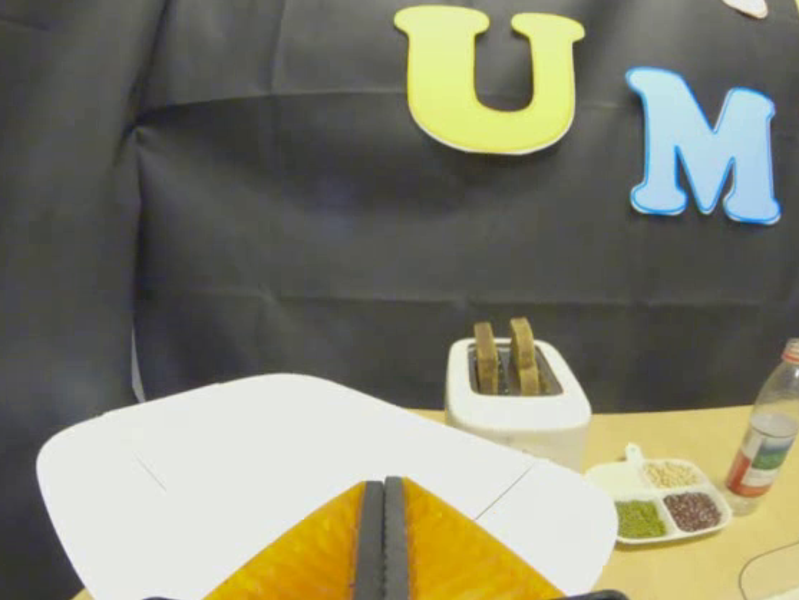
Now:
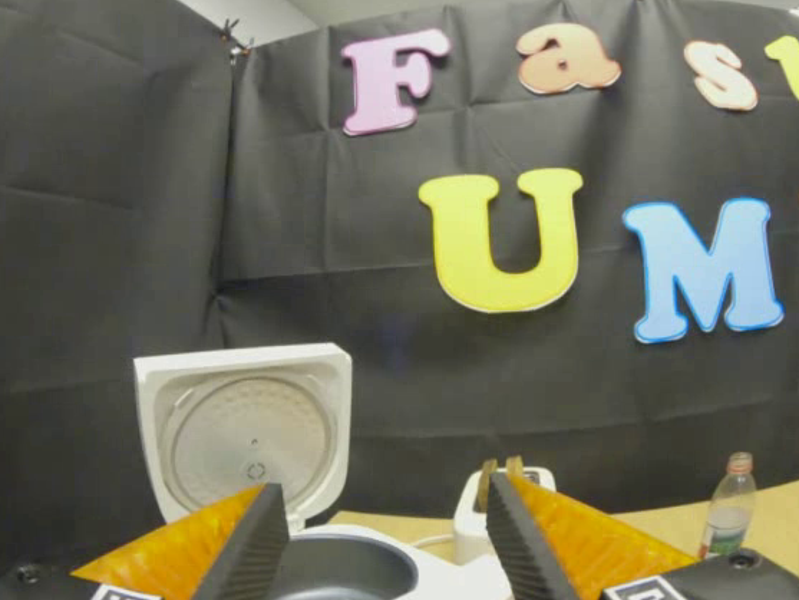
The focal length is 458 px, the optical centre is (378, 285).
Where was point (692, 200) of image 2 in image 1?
[697, 79]
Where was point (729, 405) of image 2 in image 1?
[720, 302]
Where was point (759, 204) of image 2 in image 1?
[764, 100]
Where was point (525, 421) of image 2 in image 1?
[501, 287]
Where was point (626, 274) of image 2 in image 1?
[624, 135]
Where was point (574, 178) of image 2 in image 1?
[575, 28]
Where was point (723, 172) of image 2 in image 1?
[729, 65]
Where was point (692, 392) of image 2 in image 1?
[684, 279]
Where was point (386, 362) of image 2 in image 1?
[337, 204]
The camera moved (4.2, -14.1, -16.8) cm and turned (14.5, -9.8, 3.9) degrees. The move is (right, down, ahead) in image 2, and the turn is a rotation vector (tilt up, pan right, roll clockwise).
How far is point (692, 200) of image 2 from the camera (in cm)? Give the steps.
Same point in image 1: (697, 79)
Lens distortion: too large to triangulate
Estimated depth ~ 83.9 cm
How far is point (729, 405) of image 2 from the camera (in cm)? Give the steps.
Same point in image 1: (720, 302)
Lens distortion: too large to triangulate
Estimated depth ~ 72.7 cm
